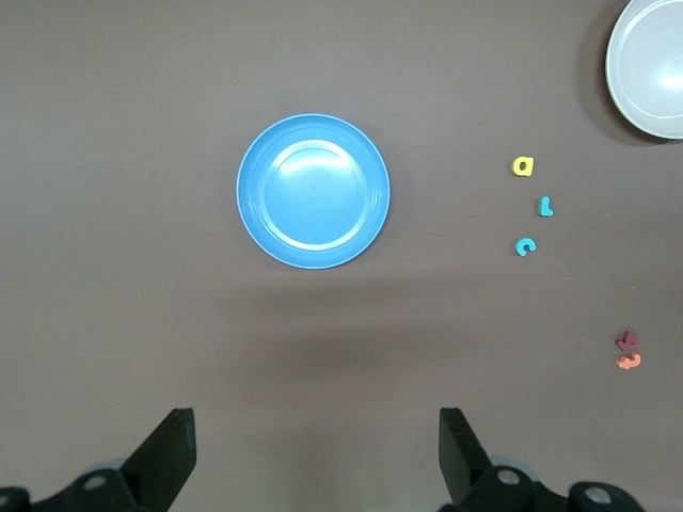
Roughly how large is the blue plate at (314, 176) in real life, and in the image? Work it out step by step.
Actual span ≈ 19.7 cm
Opposite edges: (313, 114), (313, 268)
Span in pixels = 268 - 114 = 154 px
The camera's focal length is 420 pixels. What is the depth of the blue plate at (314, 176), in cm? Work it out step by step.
Depth = focal length × actual span / span in pixels = 420 × 19.7 / 154 = 53.7 cm
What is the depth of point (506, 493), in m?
0.098
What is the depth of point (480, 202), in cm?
55.6
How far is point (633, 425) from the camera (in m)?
0.608
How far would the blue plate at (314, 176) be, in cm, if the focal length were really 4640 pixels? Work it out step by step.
Depth = focal length × actual span / span in pixels = 4640 × 19.7 / 154 = 593.6 cm
